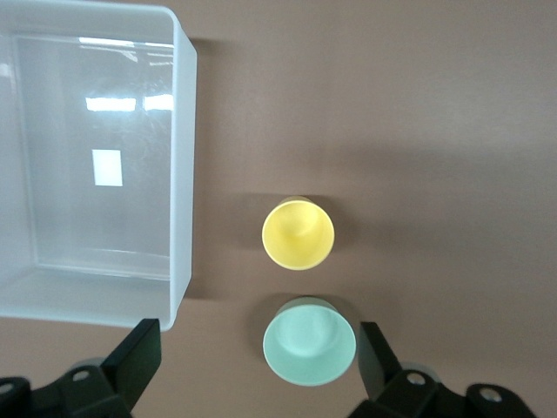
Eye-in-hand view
What's farther from the viewpoint: pixel <90, 13> or pixel <273, 355>? Answer in a sentence. -> Depth comparison of pixel <90, 13> and pixel <273, 355>: the farther is pixel <273, 355>.
camera to pixel <0, 309> distance pls
Tell me briefly. -> Measured from the camera, pixel <0, 309> is 36.9 centimeters away.
Say whether pixel <503, 224> is located less than 70 centimeters from the camera that shot this. Reply YES or NO. -> YES
From the camera, how far is pixel <485, 130>? Tell me briefly. -> Pixel <485, 130> lies at roughly 40.8 centimeters from the camera.
Estimate depth: pixel <394, 59>. Tell me briefly. -> The image puts pixel <394, 59> at a depth of 39.2 centimeters.
In this picture, how far from the camera is pixel <440, 136>? Answer in a sentence. -> In this image, the depth of pixel <440, 136> is roughly 41.1 centimeters.
Not the pixel distance, the real one: how far is pixel <90, 13> from pixel <394, 59>? Answer in a sentence. -> Taking depth into account, pixel <90, 13> and pixel <394, 59> are 32.1 centimeters apart.
